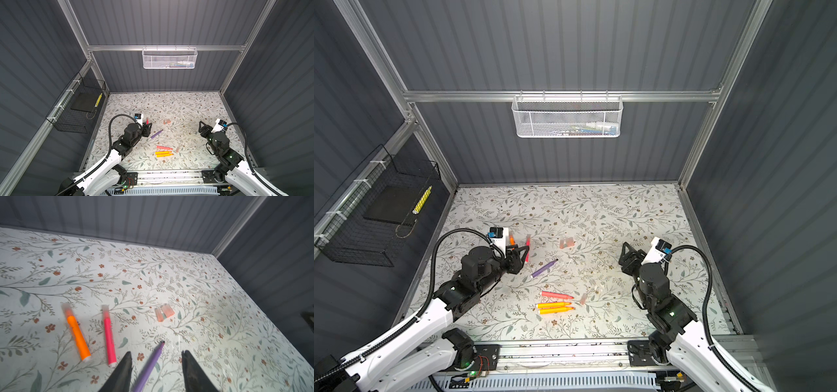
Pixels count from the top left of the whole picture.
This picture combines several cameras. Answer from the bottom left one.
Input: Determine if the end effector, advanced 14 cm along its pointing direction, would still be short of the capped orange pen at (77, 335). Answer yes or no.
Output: No
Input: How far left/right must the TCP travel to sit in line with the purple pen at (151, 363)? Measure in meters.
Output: Left 0.011 m
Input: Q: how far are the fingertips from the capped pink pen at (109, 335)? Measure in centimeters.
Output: Approx. 18.9 cm
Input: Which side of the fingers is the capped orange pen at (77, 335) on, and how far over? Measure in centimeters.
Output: Left 16.2 cm
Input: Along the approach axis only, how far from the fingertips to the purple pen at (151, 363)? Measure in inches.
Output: Approx. 3.7 in
